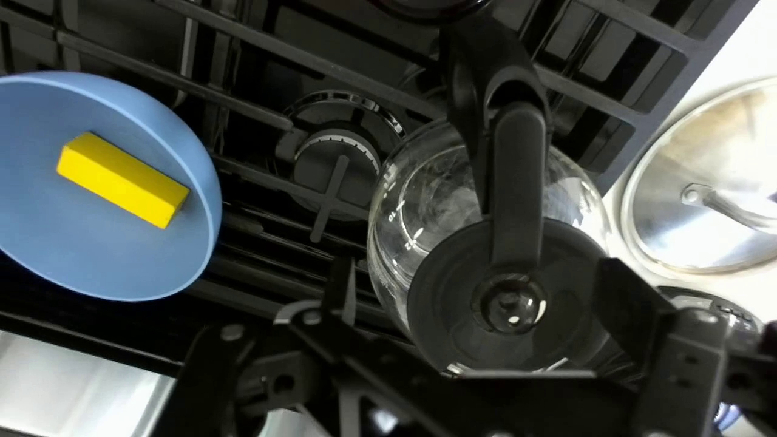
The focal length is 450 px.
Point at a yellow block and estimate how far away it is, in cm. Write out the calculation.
Position in the image: (121, 179)
Edge pixels: (108, 200), (133, 157)
Size in pixels = √((133 - 108)² + (200 - 157)²) = 50 px
Actual size ≈ 3.6 cm
Depth = focal length × actual size / size in pixels = 450 × 3.6 / 50 = 32.4 cm
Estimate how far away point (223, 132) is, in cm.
36.6
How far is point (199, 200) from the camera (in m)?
0.351
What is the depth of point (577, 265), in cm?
19.3
